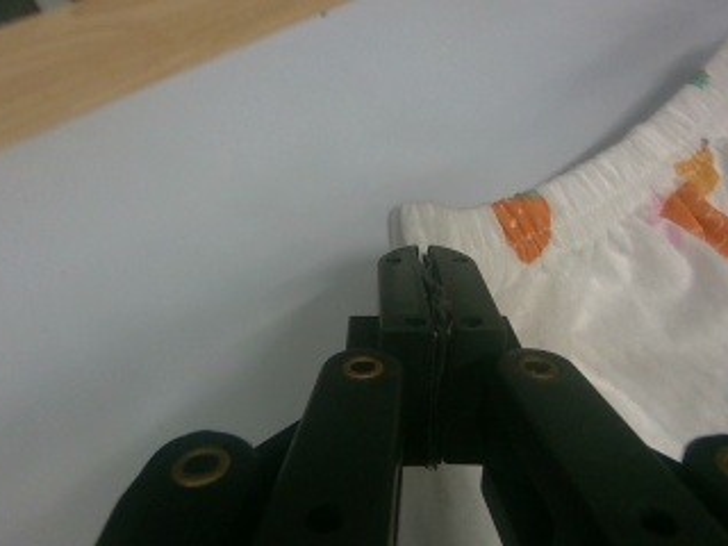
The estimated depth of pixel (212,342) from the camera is 138 millimetres.
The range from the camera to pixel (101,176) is 164 millimetres.
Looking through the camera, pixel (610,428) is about 60 millimetres away.
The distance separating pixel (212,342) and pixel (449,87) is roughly 127 millimetres.
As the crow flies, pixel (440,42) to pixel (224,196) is 110 millimetres.
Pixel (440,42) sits 199 millimetres from the camera.
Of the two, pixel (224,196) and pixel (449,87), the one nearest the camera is pixel (224,196).
